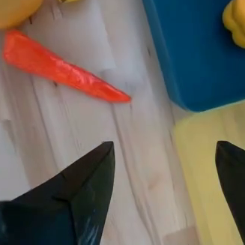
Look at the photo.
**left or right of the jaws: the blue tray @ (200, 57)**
right

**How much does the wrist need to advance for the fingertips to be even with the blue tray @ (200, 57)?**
217 millimetres

